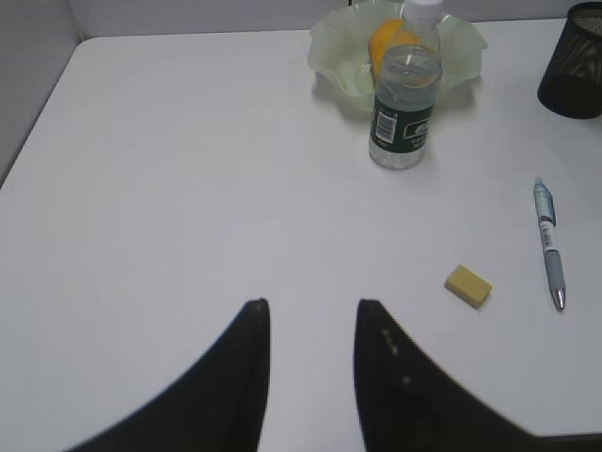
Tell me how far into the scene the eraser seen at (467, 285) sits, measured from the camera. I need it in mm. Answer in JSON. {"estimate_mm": 385}
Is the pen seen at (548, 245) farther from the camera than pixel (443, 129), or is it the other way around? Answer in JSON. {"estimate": "pixel (443, 129)"}
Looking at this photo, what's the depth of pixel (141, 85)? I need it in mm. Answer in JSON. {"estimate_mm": 607}
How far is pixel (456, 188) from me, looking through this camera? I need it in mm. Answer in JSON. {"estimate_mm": 470}
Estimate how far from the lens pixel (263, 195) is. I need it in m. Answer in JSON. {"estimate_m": 0.473}
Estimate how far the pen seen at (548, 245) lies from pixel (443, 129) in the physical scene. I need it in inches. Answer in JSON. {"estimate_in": 7.1}
